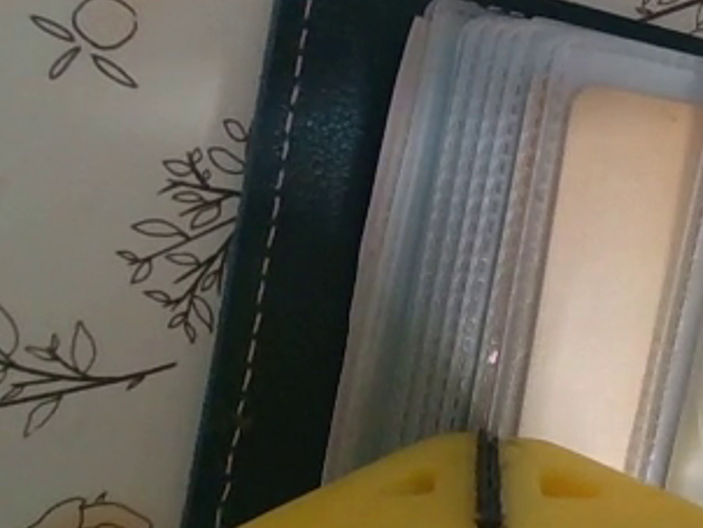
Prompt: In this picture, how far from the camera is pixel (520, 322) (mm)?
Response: 98 millimetres.

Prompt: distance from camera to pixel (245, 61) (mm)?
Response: 97 millimetres.

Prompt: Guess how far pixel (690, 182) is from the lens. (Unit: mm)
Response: 97 millimetres.

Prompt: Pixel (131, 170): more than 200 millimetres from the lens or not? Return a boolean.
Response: False

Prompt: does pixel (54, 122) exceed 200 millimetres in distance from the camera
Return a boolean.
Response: False

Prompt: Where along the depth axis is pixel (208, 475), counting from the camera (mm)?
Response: 102 millimetres.

